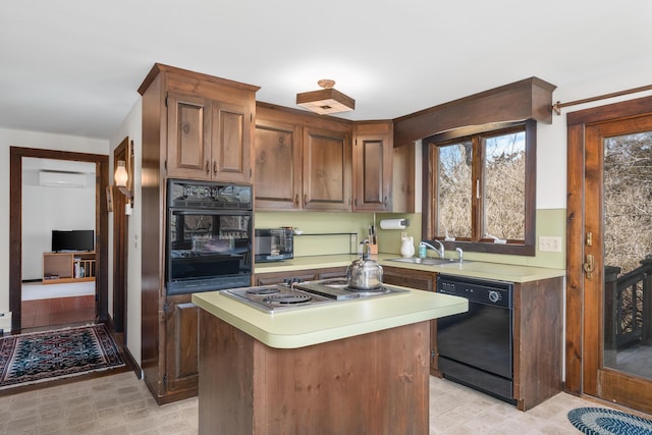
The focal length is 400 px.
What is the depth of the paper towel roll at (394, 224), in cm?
419.9
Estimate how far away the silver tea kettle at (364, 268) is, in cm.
196.6
